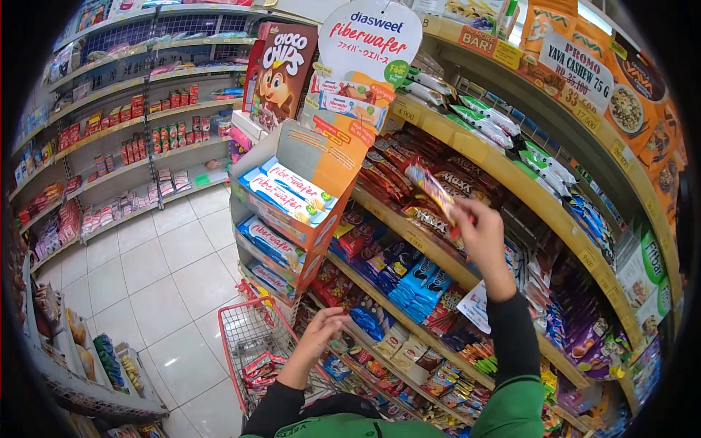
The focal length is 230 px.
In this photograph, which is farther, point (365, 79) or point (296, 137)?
point (296, 137)

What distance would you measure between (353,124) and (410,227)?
228 mm

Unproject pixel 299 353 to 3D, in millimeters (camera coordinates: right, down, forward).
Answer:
(-80, 208, 305)

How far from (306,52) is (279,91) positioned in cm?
10.1

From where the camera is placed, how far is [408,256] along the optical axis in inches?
21.83

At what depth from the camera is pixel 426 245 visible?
41.6 centimetres

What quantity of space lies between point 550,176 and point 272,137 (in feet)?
1.435

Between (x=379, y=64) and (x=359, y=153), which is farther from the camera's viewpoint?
(x=359, y=153)

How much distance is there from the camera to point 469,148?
29.7cm

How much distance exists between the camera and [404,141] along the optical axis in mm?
506

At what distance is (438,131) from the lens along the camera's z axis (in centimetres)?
31.8

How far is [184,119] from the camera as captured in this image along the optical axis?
3.676 feet

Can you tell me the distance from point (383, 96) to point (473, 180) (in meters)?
0.302

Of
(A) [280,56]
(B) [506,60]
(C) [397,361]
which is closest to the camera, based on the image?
(B) [506,60]

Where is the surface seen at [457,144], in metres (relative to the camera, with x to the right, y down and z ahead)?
(0.165, -0.121, 0.306)

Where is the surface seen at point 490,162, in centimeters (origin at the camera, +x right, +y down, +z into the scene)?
(21.3, -9.1, 28.5)

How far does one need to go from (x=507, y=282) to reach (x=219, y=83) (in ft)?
6.581

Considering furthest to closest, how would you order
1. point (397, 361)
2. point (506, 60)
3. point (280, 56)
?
point (397, 361) → point (280, 56) → point (506, 60)

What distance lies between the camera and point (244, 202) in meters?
0.289

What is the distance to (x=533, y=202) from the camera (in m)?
0.261

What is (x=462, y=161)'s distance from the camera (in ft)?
1.474

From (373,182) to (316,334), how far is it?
305mm
